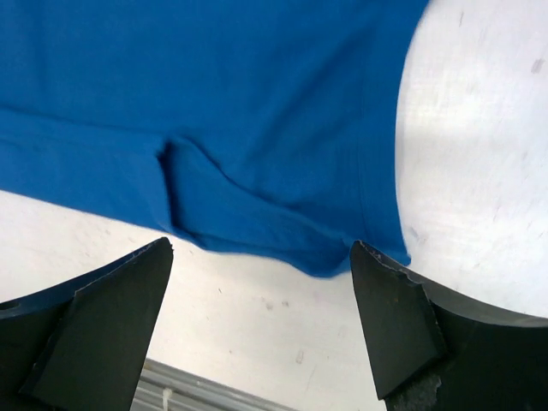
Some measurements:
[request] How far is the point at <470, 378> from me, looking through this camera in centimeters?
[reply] 6.1 centimetres
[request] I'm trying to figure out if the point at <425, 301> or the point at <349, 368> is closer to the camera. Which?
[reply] the point at <425, 301>
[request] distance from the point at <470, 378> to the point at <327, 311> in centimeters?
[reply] 21.7 centimetres
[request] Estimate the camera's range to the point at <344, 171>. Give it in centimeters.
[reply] 24.0 centimetres
